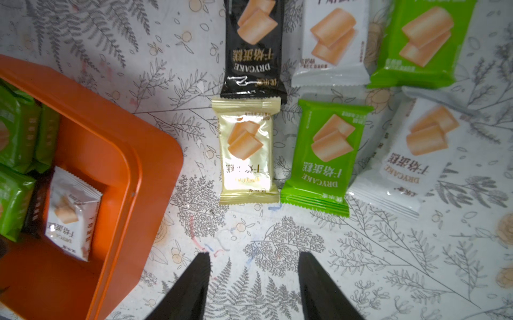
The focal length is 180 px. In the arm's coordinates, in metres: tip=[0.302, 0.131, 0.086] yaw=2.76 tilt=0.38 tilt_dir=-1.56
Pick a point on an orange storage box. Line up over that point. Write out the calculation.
Orange storage box: at (98, 148)
Spot straight below the gripper: (267, 209)
Offset right in the image ~ -0.173 m
Offset up in the image ~ 0.051 m
Image right, in the arm's axes = (cos(yaw), sin(yaw)) = (cos(2.76), sin(2.76)) = (-0.928, 0.372)
Image up, in the arm's axes = (-sin(yaw), cos(yaw)) = (-0.372, -0.928)
Move = offset right * image right + offset up * image up = -0.173 * (-0.928, 0.372) + 0.051 * (-0.372, -0.928) = (0.142, -0.112) m
Target = tip + move = (0.302, 0.131) + (0.142, -0.112) = (0.444, 0.019) m
Distance to move = sqrt(0.142**2 + (-0.112)**2) = 0.181 m
Lined up before the move (within 0.02 m)? 0.181 >= 0.02, so no
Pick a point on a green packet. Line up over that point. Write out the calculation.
Green packet: at (332, 124)
Spot straight below the gripper: (267, 209)
Offset right in the image ~ 0.049 m
Offset up in the image ~ 0.070 m
Image right, in the arm's axes = (cos(yaw), sin(yaw)) = (cos(2.76), sin(2.76)) = (-0.928, 0.372)
Image up, in the arm's axes = (-sin(yaw), cos(yaw)) = (-0.372, -0.928)
Move = offset right * image right + offset up * image up = 0.049 * (-0.928, 0.372) + 0.070 * (-0.372, -0.928) = (-0.072, -0.047) m
Target = tip + move = (0.302, 0.131) + (-0.072, -0.047) = (0.230, 0.084) m
Distance to move = sqrt((-0.072)**2 + (-0.047)**2) = 0.086 m
Lined up before the move (within 0.02 m)? 0.086 >= 0.02, so no
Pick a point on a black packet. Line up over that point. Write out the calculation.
Black packet: at (253, 61)
Spot straight below the gripper: (267, 209)
Offset right in the image ~ -0.009 m
Offset up in the image ~ 0.114 m
Image right, in the arm's axes = (cos(yaw), sin(yaw)) = (cos(2.76), sin(2.76)) = (-0.928, 0.372)
Image up, in the arm's axes = (-sin(yaw), cos(yaw)) = (-0.372, -0.928)
Move = offset right * image right + offset up * image up = -0.009 * (-0.928, 0.372) + 0.114 * (-0.372, -0.928) = (-0.034, -0.109) m
Target = tip + move = (0.302, 0.131) + (-0.034, -0.109) = (0.268, 0.022) m
Distance to move = sqrt((-0.034)**2 + (-0.109)**2) = 0.114 m
Lined up before the move (within 0.02 m)? 0.114 >= 0.02, so no
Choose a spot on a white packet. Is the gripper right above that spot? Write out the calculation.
White packet: at (75, 199)
Spot straight below the gripper: (267, 209)
Offset right in the image ~ -0.188 m
Offset up in the image ~ 0.004 m
Image right, in the arm's axes = (cos(yaw), sin(yaw)) = (cos(2.76), sin(2.76)) = (-0.928, 0.372)
Image up, in the arm's axes = (-sin(yaw), cos(yaw)) = (-0.372, -0.928)
Move = offset right * image right + offset up * image up = -0.188 * (-0.928, 0.372) + 0.004 * (-0.372, -0.928) = (0.173, -0.074) m
Target = tip + move = (0.302, 0.131) + (0.173, -0.074) = (0.475, 0.057) m
Distance to move = sqrt(0.173**2 + (-0.074)**2) = 0.188 m
Lined up (within 0.02 m)? 0.188 >= 0.02, so no
